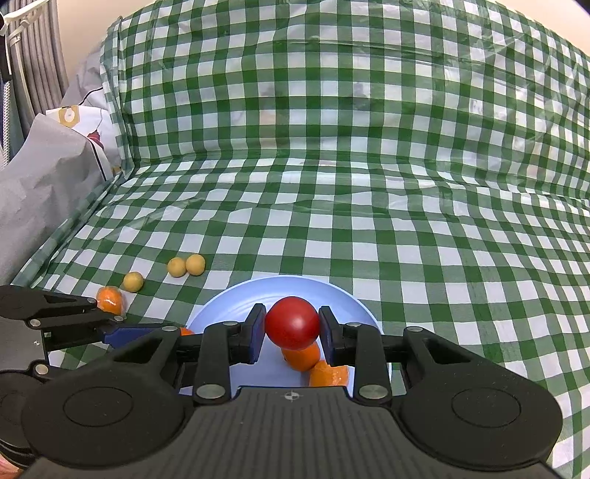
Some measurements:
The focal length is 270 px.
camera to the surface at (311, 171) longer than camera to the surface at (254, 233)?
yes

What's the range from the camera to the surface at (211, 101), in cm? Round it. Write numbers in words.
forty-nine centimetres

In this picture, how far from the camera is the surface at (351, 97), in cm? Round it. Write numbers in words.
forty-six centimetres

